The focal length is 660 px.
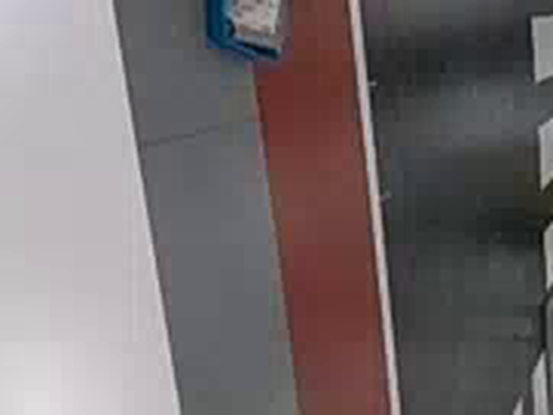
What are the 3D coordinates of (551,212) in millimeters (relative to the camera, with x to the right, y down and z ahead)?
(2448, 46, 6703)

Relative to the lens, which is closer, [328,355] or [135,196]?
[135,196]

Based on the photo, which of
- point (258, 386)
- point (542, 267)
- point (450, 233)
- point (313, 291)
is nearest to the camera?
point (258, 386)

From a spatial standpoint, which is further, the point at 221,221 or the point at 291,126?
the point at 291,126

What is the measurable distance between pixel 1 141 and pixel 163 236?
4.638 feet

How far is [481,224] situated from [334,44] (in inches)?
89.59

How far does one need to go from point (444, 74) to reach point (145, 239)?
3737 mm

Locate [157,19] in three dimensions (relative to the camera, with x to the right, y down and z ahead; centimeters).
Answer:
(-32.7, -51.5, 179.1)

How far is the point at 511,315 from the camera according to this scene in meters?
5.28

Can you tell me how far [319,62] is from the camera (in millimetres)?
2665

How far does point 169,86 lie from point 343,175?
45.85 inches

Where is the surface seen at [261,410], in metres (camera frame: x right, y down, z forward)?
(-0.058, 0.679, 2.238)

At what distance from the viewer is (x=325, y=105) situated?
2695 millimetres

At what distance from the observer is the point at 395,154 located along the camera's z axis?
11.033ft

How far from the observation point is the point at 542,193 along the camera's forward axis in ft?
20.86

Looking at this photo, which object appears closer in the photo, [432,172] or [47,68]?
[47,68]

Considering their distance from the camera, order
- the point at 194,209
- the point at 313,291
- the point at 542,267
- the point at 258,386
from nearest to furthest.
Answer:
the point at 194,209, the point at 258,386, the point at 313,291, the point at 542,267

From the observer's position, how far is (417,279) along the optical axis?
358.4cm

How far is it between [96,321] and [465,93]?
4.18m

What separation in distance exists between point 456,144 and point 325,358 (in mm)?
2006

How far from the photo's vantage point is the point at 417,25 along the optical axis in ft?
11.96

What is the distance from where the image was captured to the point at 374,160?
122.56 inches

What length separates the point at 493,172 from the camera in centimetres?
491.3
